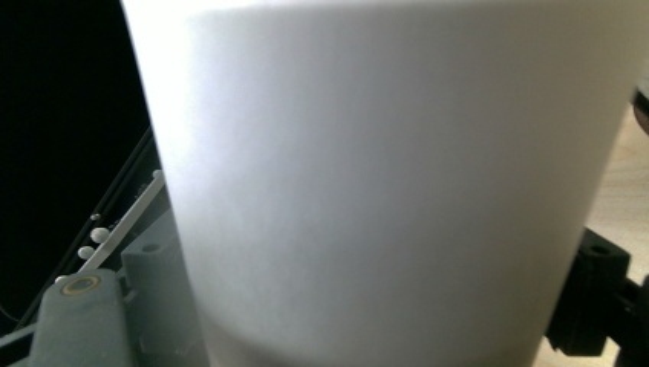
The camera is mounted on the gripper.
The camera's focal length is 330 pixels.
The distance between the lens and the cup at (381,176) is 44 mm.
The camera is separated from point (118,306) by 58 mm.
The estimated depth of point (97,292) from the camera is 61 mm.
